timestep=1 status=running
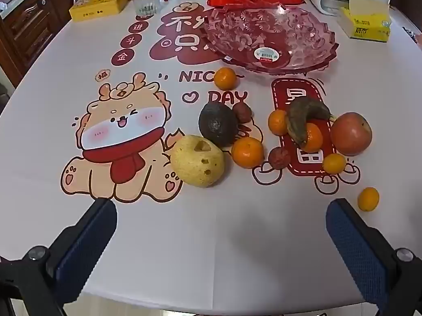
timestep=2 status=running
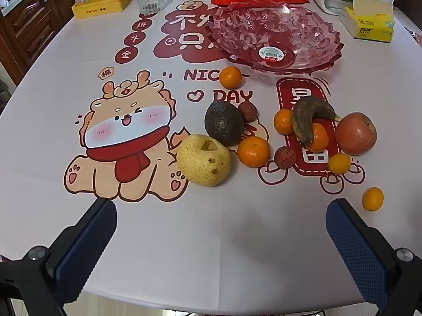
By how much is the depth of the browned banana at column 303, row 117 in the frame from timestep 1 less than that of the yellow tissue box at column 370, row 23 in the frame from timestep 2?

18.9 cm.

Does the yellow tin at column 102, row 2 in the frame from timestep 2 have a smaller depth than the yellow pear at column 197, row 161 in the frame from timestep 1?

No.

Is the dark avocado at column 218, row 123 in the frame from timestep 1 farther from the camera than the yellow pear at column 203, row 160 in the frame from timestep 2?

Yes.

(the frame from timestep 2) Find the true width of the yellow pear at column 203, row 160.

7.4 cm.

